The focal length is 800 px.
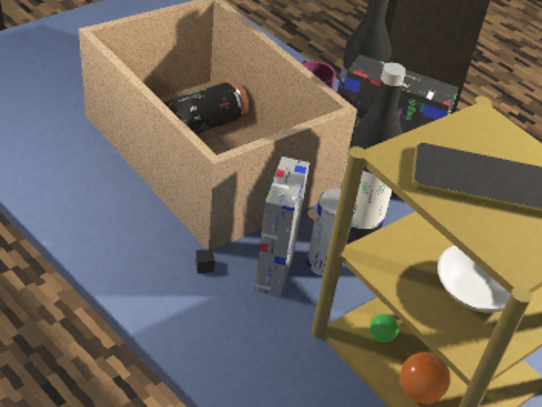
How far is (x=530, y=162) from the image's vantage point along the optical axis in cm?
91.3

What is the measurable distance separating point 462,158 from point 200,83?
735 mm

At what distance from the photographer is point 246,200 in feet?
3.894

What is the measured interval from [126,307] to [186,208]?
185 mm

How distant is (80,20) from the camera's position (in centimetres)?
164.3

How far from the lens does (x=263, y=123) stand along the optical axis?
1.428 m

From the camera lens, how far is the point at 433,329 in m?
0.917

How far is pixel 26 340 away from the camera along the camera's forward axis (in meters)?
2.182

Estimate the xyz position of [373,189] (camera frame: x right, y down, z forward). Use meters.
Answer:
(0.150, -0.020, 1.164)

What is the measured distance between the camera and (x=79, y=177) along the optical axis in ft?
4.269

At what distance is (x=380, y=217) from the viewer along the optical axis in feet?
3.977

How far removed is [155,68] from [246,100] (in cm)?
16.8

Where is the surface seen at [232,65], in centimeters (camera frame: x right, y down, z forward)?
(-6.7, -24.4, 144.3)

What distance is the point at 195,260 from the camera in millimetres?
1183

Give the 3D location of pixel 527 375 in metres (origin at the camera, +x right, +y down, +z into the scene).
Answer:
(0.353, 0.236, 1.075)
